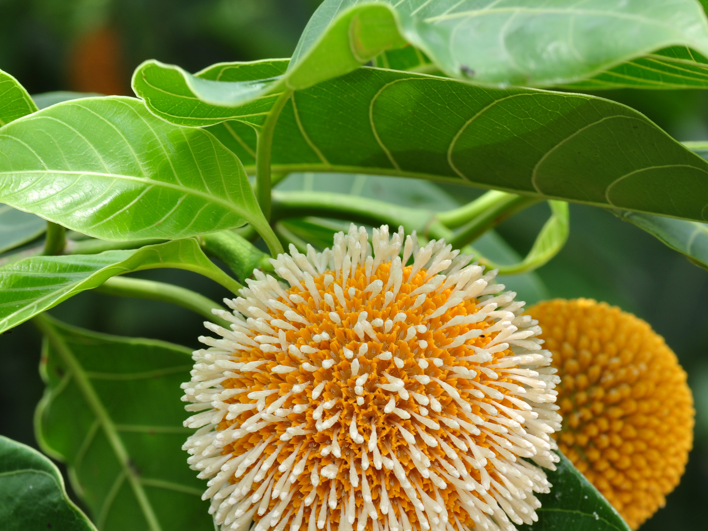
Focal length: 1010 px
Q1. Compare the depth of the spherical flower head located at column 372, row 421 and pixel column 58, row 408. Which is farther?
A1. pixel column 58, row 408

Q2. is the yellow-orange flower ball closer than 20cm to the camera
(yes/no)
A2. Yes.

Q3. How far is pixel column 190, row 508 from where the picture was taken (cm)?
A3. 16.5

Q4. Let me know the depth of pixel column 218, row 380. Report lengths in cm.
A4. 12.0

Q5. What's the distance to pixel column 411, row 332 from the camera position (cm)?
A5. 12.0

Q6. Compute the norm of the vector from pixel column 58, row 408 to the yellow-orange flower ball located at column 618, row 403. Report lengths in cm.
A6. 9.8

